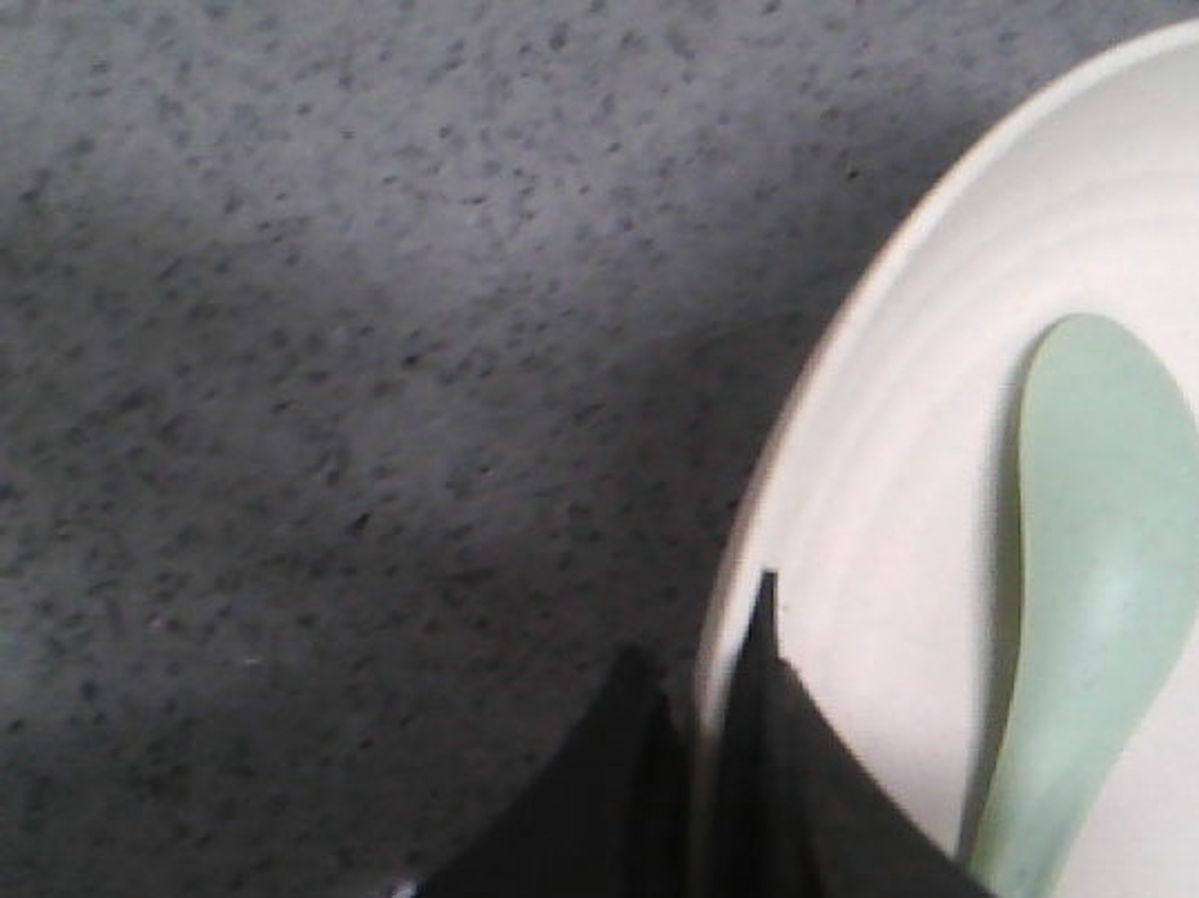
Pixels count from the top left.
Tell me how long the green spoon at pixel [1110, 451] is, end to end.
It measures roughly 8.2 cm.
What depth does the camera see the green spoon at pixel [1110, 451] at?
Depth: 17.8 cm.
